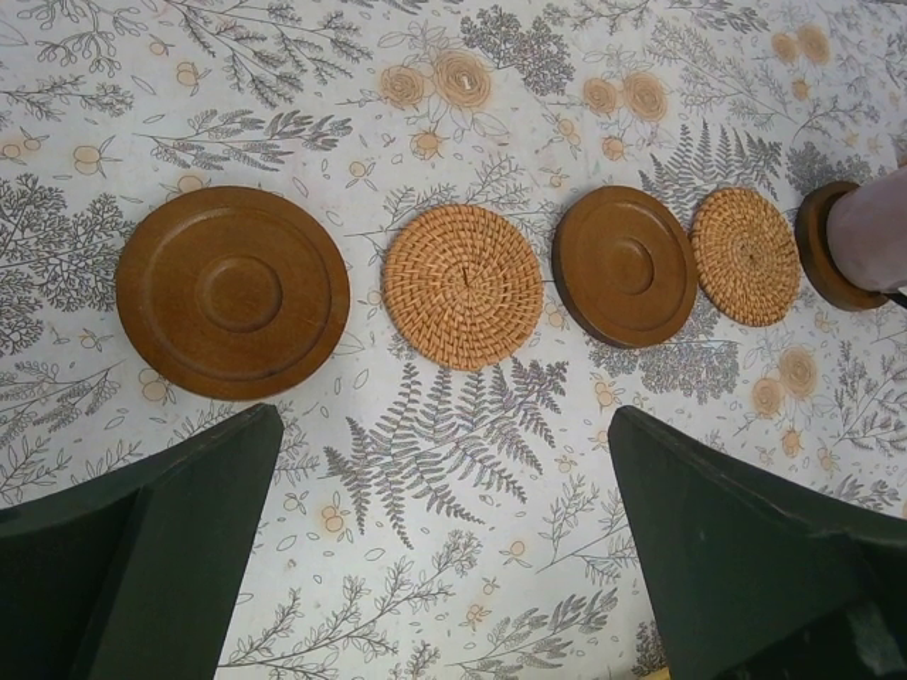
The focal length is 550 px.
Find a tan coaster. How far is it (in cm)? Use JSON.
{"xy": [461, 269], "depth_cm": 32.2}
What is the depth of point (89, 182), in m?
0.265
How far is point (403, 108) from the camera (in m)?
0.332
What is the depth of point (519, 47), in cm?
36.9
